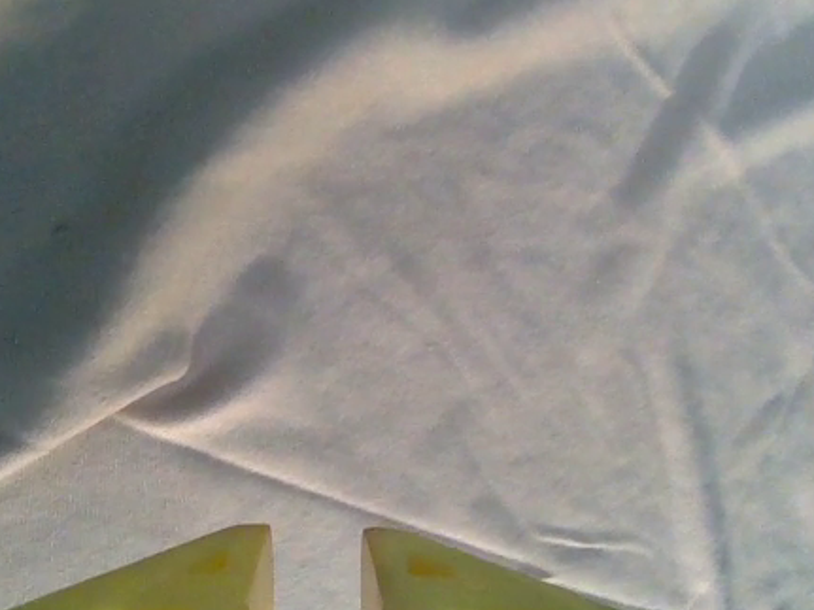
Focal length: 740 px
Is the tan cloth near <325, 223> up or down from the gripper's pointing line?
Up

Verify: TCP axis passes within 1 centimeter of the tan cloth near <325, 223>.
No

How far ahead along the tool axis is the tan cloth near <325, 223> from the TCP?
2.4 inches

